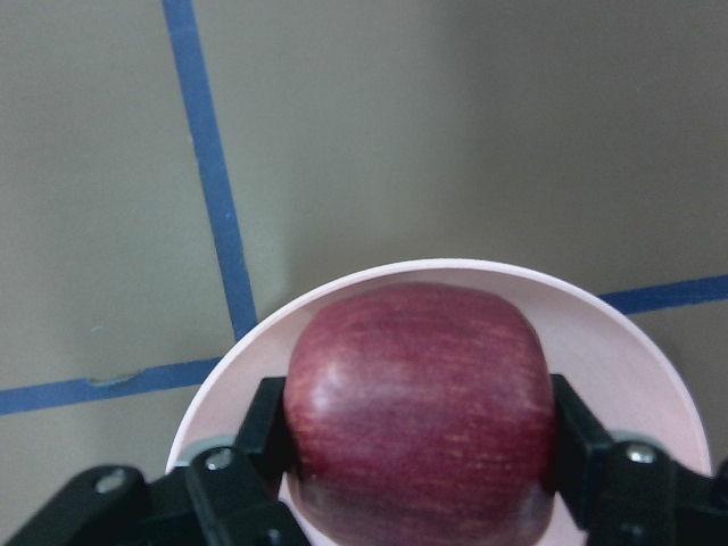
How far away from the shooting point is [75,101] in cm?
18.5

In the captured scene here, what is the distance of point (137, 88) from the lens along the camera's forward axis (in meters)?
0.185

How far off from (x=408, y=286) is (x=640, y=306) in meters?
0.109

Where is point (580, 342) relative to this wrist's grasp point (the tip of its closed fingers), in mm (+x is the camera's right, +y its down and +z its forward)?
(64, -12, 35)

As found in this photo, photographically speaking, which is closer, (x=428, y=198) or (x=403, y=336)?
(x=403, y=336)

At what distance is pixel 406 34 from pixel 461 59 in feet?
0.069

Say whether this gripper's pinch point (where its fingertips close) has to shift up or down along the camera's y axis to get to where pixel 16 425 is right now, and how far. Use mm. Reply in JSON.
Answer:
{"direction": "down", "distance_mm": 22}

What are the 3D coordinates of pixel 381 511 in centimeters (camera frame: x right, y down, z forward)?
(0.2, 5.7, 12.7)

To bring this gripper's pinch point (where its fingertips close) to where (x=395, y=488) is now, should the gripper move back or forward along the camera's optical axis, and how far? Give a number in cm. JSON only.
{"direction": "back", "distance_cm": 3.4}

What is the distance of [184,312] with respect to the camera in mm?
202

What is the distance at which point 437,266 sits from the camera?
0.571 ft

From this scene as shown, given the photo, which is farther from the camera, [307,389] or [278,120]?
[278,120]

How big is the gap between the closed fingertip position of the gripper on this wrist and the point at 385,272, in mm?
42

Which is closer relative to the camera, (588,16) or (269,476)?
(269,476)

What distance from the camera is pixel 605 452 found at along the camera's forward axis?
0.106 m

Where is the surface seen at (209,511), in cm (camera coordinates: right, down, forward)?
(-2.8, 4.1, 9.1)

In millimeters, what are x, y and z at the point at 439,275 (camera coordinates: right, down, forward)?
(22, 2, 180)

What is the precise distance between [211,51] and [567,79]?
0.412 ft

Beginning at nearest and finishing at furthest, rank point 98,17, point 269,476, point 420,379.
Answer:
1. point 269,476
2. point 420,379
3. point 98,17

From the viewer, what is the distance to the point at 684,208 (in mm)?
201

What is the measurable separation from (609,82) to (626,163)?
0.098ft

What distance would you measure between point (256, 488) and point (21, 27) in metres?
0.178

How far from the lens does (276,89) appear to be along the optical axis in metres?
0.187

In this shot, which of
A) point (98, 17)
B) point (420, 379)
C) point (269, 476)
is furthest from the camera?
point (98, 17)

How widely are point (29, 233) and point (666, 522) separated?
0.211 m

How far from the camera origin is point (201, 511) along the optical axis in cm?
9.4

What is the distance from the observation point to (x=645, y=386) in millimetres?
192
